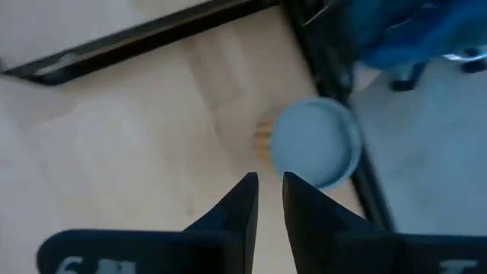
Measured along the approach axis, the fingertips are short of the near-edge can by 6.3 cm.
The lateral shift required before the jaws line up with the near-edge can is 3.7 cm right.
